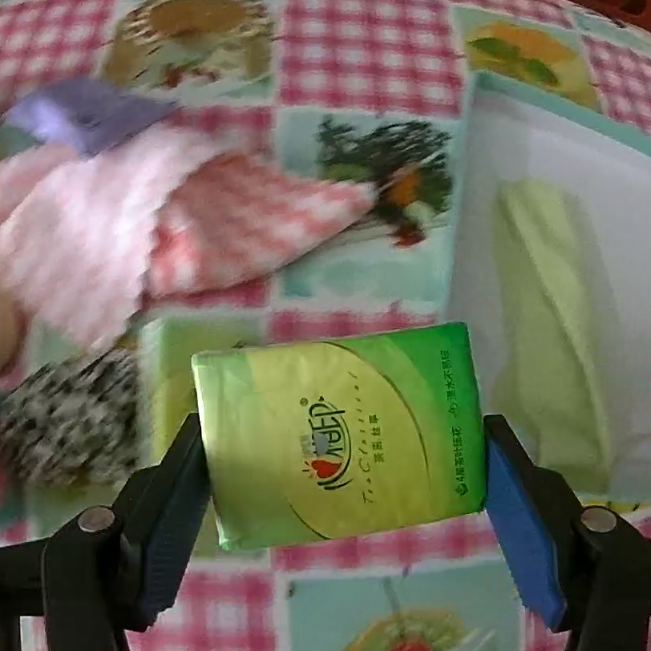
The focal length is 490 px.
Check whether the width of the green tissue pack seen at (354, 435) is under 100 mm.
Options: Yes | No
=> Yes
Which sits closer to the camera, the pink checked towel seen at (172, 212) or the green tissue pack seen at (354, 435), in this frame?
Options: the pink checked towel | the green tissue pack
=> the green tissue pack
